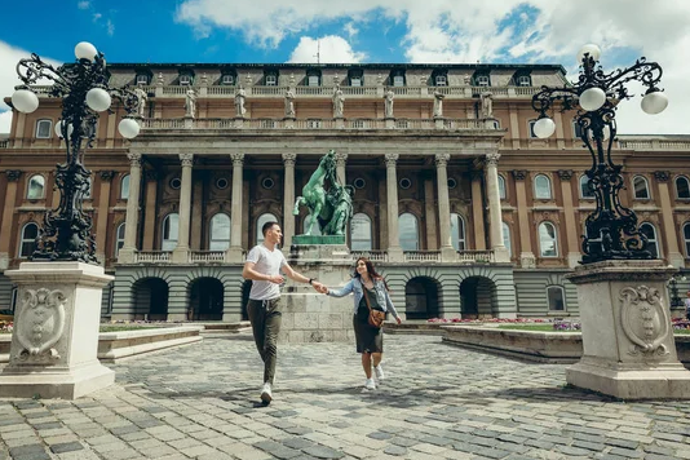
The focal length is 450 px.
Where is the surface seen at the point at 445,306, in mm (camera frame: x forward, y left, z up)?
(29144, -6431, -4947)

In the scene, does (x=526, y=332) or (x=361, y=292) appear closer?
(x=361, y=292)

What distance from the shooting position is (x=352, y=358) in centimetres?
979

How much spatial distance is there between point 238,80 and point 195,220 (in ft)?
42.5

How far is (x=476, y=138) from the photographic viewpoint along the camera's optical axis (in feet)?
103

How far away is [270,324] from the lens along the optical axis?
5.12 meters

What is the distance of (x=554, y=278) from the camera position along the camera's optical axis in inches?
1309

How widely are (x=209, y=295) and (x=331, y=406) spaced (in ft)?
95.1

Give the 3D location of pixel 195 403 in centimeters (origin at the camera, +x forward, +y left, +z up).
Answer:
(490, 165, -192)

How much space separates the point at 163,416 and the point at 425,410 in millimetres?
2672

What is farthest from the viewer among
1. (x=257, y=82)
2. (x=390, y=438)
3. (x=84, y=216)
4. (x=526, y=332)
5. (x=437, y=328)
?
(x=257, y=82)

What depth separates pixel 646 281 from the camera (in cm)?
553

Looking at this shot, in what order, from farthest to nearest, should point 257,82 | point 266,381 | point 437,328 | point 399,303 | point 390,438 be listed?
1. point 257,82
2. point 399,303
3. point 437,328
4. point 266,381
5. point 390,438

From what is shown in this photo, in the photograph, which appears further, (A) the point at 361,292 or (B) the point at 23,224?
(B) the point at 23,224

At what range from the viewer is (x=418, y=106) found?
3624 cm

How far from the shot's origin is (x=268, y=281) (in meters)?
5.06

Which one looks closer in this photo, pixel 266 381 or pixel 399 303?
pixel 266 381

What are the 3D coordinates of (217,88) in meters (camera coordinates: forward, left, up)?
(35.55, 10.35, 11.49)

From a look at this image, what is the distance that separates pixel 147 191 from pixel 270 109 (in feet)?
37.7

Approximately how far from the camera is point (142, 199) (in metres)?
33.0

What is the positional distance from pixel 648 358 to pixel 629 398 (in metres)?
0.54

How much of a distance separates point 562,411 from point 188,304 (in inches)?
1062

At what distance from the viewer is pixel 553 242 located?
34825 mm
